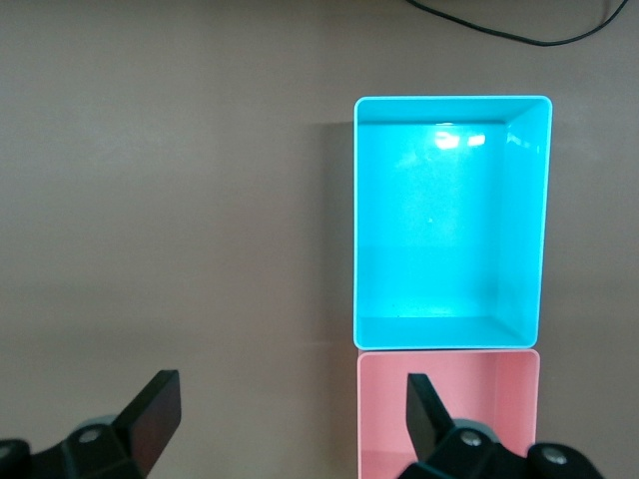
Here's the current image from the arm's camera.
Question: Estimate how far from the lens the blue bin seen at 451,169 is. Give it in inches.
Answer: The range from the camera to the blue bin seen at 451,169 is 22.7in.

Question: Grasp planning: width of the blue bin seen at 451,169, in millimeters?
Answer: The blue bin seen at 451,169 is approximately 253mm in width.

